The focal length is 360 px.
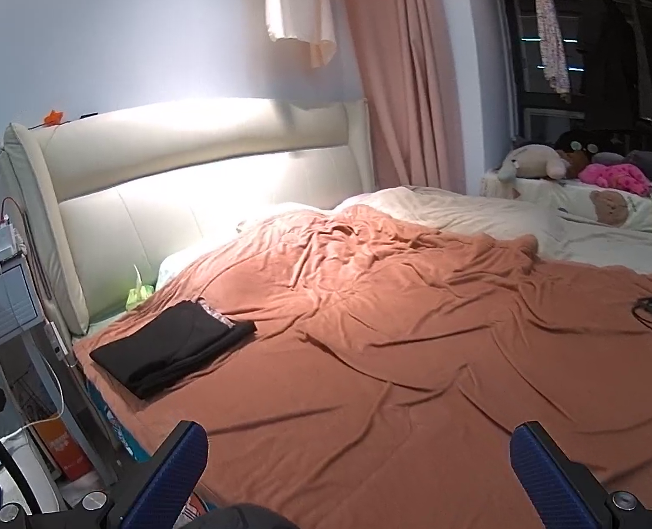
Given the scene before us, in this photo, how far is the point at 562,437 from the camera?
10.00 inches

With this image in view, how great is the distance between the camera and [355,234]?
84.3 centimetres

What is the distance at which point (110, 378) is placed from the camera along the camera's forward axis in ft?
1.41

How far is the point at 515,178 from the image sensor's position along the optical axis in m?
1.12

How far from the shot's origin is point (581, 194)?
93.6 centimetres
